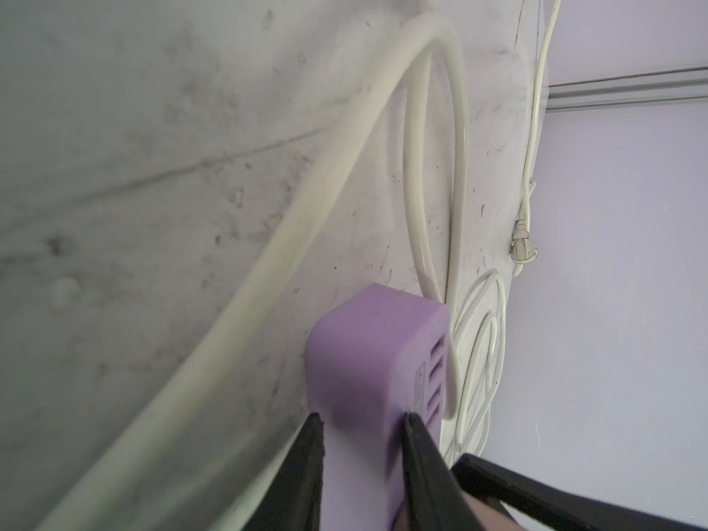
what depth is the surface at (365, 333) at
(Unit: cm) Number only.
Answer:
9.3
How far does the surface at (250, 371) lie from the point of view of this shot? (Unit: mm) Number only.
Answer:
82
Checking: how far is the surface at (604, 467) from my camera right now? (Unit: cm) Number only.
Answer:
47.0
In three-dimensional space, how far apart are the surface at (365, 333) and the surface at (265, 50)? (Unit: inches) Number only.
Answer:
2.9
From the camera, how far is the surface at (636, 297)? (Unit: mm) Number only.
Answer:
450
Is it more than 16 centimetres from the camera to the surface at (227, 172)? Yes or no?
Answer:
No
